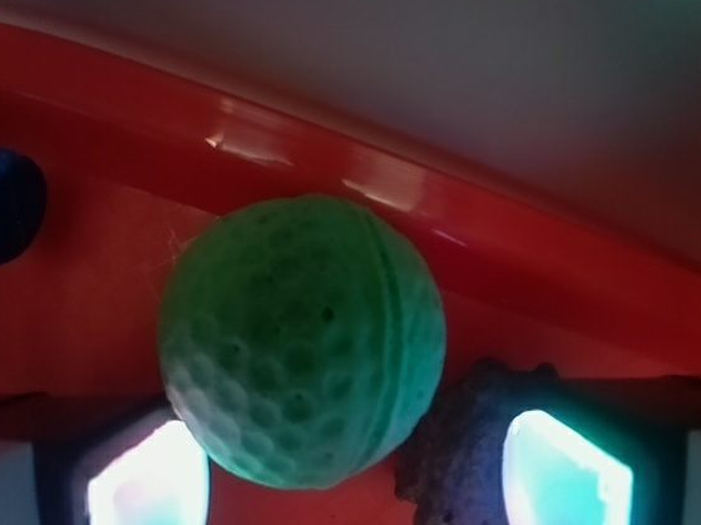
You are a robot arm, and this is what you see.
Prompt: Work out how far point (429, 70) is from the camera's viewpoint.
Response: Roughly 9.5 centimeters from the viewpoint.

Prompt: Where along the depth axis is point (597, 78), counting from the camera?
Response: That's 10.1 centimeters.

Prompt: Let me know the depth of point (285, 13).
Response: Looks like 9.1 centimeters.

Prompt: How far is point (519, 102) from where the picture was taken?
Response: 9.9 centimeters.

Prompt: Is point (306, 15) more than 20 centimeters from where the picture was taken?
Response: No.

